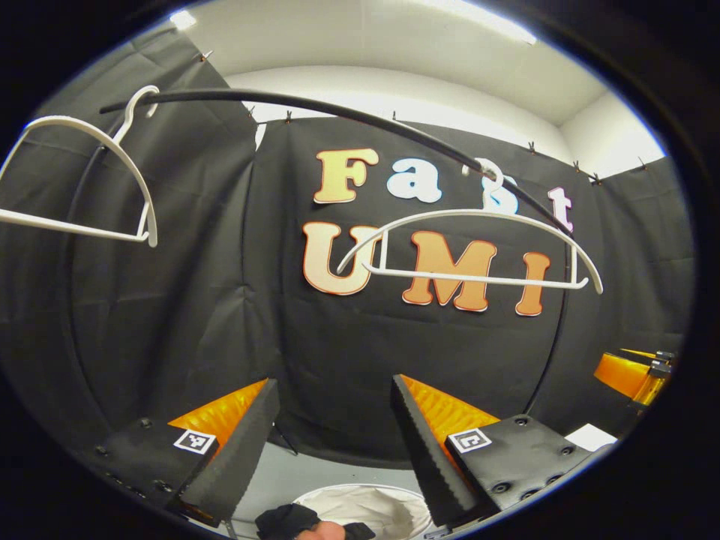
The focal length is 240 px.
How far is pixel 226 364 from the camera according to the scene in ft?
2.584

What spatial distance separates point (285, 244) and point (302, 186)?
11.47 inches

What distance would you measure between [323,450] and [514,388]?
93.9cm

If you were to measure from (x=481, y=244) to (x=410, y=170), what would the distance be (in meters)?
0.419

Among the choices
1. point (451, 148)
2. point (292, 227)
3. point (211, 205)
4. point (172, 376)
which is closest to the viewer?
point (451, 148)

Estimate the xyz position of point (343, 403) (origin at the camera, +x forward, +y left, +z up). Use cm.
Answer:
(84.9, 5.1, -62.4)

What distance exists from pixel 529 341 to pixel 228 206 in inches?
54.61

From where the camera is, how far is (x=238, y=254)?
0.903m

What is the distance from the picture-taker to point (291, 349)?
2.998 ft

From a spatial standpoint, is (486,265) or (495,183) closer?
(495,183)

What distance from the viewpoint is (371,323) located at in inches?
33.53

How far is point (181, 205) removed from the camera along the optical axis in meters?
0.589

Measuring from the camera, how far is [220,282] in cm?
82.2

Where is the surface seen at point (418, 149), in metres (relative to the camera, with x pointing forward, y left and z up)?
(0.872, -0.261, 0.571)

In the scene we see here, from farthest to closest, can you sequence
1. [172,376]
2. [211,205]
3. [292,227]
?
[292,227] > [211,205] > [172,376]

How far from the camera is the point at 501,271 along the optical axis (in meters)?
0.799

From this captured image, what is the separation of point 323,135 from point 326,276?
743 mm

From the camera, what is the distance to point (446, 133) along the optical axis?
912 mm

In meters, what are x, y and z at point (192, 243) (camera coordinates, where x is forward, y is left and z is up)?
(0.670, 0.569, 0.107)

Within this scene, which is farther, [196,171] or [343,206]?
[343,206]

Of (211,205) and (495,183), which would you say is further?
(211,205)

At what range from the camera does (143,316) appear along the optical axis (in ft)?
1.526

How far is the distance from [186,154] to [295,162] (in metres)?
0.498
